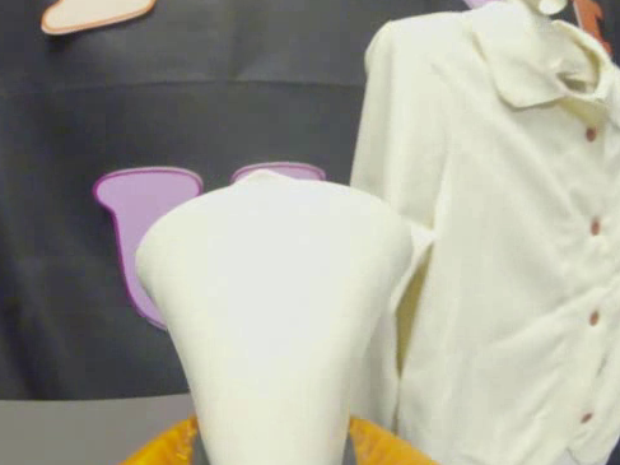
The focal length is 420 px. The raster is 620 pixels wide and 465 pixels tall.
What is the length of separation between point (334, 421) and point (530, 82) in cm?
31.2

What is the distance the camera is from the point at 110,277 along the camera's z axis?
50.9 cm

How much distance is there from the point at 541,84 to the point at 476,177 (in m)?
0.122

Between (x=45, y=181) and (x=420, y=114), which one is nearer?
(x=420, y=114)

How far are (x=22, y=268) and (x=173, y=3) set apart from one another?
0.451 meters

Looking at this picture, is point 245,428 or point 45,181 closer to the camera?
point 245,428

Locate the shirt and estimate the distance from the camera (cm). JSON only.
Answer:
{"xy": [535, 264], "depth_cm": 29.0}

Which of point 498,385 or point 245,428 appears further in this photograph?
point 498,385

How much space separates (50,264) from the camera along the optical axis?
47.3cm

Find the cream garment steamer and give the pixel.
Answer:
[275, 302]

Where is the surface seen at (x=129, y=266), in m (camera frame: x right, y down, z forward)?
(-0.237, 0.051, 0.512)

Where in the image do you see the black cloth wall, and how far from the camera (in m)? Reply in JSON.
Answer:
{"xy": [27, 186], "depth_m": 0.440}

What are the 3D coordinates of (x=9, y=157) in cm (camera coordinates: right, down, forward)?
(-37.5, -11.3, 41.9)

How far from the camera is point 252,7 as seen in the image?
49.1 cm

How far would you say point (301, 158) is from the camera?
0.552m

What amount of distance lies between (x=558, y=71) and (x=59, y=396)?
76.9 centimetres

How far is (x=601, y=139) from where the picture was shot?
0.318 metres

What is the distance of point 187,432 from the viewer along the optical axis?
0.377 ft

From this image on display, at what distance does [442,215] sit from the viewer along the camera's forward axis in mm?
258

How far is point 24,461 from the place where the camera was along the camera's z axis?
228 millimetres
